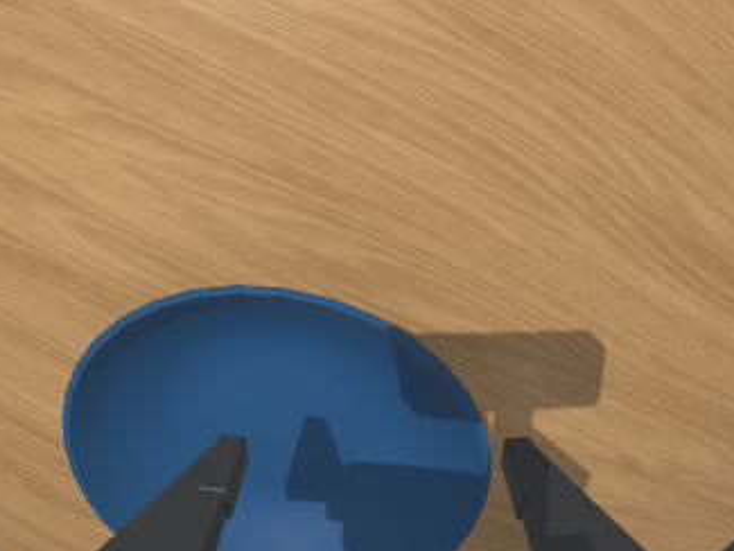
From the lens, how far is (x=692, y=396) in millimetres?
238

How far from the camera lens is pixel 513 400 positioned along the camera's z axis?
0.235m

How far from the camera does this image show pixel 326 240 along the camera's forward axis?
0.206 meters

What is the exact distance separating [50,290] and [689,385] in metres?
0.293

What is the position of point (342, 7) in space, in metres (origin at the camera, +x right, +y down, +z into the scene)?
(-0.009, -0.090, 0.174)

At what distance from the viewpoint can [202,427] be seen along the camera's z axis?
23.5 centimetres

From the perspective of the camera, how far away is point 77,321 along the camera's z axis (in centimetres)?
21.9

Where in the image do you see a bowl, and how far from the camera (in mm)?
(312, 423), 233 mm

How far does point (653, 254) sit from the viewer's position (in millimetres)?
209

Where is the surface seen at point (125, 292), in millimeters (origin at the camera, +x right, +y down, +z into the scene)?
(-98, 8, 214)

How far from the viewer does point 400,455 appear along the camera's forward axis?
0.234 metres

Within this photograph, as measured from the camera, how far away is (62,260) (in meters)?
0.208
